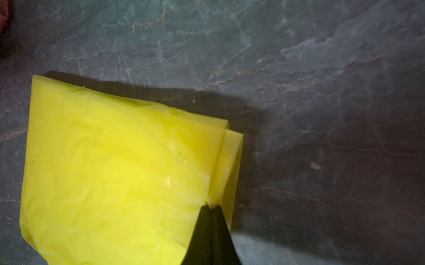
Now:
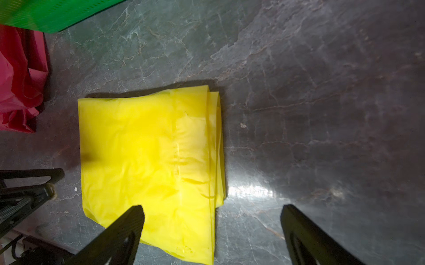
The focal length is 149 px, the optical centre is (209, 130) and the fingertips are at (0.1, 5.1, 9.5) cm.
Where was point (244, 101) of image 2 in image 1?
[326, 130]
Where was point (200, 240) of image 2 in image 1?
out of view
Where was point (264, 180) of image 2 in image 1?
[334, 252]
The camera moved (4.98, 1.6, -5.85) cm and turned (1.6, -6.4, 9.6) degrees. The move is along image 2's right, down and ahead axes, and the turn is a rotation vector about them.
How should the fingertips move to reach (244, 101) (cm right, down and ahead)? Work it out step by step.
In image 1: (326, 130)
Lens distortion: small
Corrected for the turn = (326, 130) rotated by (-1.6, 6.4, -9.6) degrees = (354, 111)
Shift in x = 354 − 244 = 110 px
Pixels from centre = 354 − 209 = 145 px
Depth = (focal length × move right − pixels from centre × move ahead) / shift = (149 × 4.98 − 145 × (-5.85)) / 110 = (742.02 − (-848.25)) / 110 = 1590.27 / 110 = 14.5 cm
Right of the camera = (x − centre x) × depth / focal length = (244 − 209) × 14.5 / 149 = 3.4 cm
Down from the camera = (y − centre y) × depth / focal length = (101 − 130) × 14.5 / 149 = -2.8 cm
From the fingertips = (right, down, depth) − fingertips = (3.4, -2.8, 14.5) − (0.1, 5.1, 9.5) = (3.3, -7.9, 5.0) cm
Between the fingers? no
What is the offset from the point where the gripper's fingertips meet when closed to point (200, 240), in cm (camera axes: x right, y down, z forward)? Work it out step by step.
In image 1: out of view, so can't triangulate
Depth ≈ 16.1 cm
Right of the camera ≈ -0.9 cm
Down from the camera ≈ 11.1 cm
From the fingertips = (right, down, depth) − fingertips = (-0.9, 11.1, 16.1) − (0.1, 5.1, 9.5) = (-1.0, 6.0, 6.6) cm
Between the fingers? no
